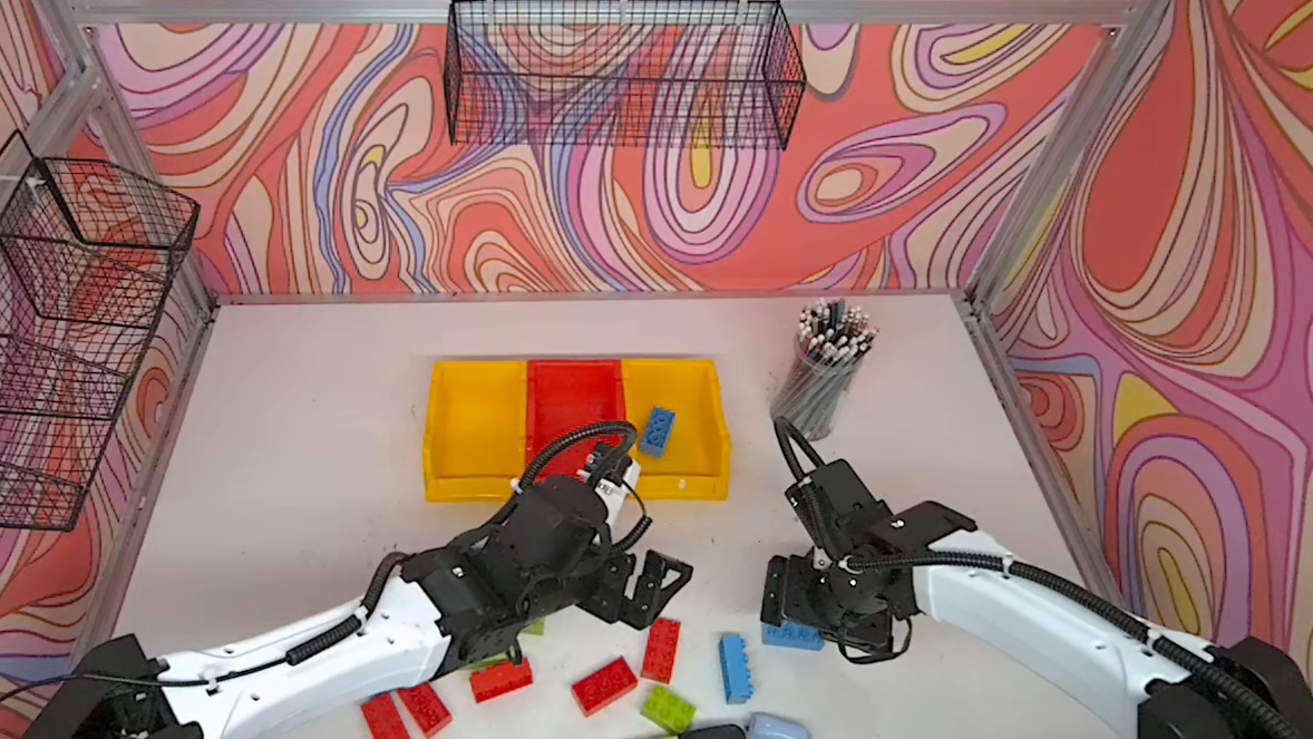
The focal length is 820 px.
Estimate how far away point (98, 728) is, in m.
0.469
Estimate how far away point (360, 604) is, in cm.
54.1
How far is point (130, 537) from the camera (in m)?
1.038
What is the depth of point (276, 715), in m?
0.477
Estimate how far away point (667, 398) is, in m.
1.104
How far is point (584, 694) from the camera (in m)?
0.843
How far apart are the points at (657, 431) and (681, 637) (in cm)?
26.6
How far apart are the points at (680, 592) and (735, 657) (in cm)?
15.0
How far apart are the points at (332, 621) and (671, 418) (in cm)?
63.7
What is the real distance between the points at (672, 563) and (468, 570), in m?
0.244
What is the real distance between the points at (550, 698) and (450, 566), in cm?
33.9
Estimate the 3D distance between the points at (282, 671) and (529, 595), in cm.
20.9
